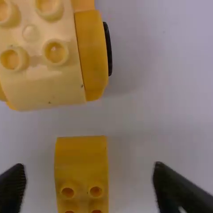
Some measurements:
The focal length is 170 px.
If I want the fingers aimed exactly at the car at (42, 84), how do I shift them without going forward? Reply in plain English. Slide 1 in to the left and 2 in up.
